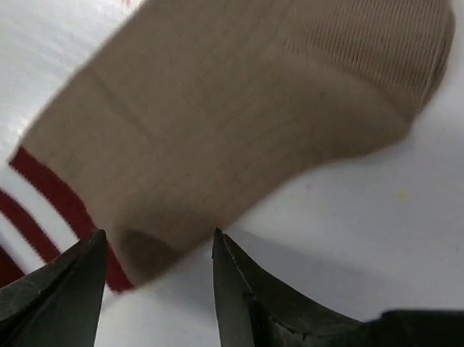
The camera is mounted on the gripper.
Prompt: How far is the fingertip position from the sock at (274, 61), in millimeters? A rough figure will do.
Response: about 74 mm

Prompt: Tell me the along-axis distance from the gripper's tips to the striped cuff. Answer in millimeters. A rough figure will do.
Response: about 23 mm

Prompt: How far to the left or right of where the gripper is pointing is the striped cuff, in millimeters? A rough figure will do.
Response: 59 mm left

